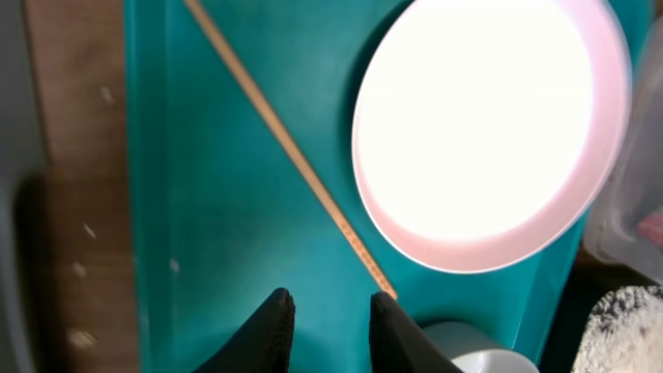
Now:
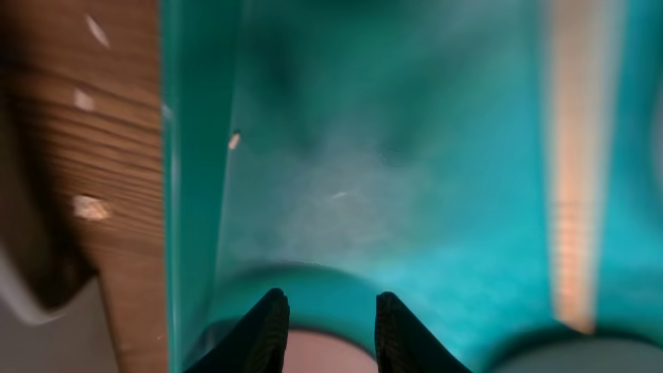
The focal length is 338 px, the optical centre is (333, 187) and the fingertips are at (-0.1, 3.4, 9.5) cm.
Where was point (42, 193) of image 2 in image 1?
[46, 338]
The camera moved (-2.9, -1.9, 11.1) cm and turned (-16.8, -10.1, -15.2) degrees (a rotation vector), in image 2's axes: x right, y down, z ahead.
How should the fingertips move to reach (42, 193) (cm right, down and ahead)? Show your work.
Match in image 1: (46, 338)
Lens distortion: small
Without the rotation = (46, 338) rotated by (16.8, 10.1, 15.2) degrees = (134, 162)
Parallax in x = 134 - 42 = 92 px
Pixels from centre = 134 - 333 = -199 px
Depth = (focal length * move right - pixels from centre * move ahead) / parallax = (338 * (-2.9) - (-199) * 11.1) / 92 = (-980.2 - (-2208.9)) / 92 = 1228.7 / 92 = 13.4 cm
Right of the camera ≈ -11.7 cm
Down from the camera ≈ 0.2 cm
From the fingertips = (right, down, depth) - fingertips = (-11.7, 0.2, 13.4) - (-0.1, 3.4, 9.5) = (-11.6, -3.2, 3.9) cm
Between the fingers? no
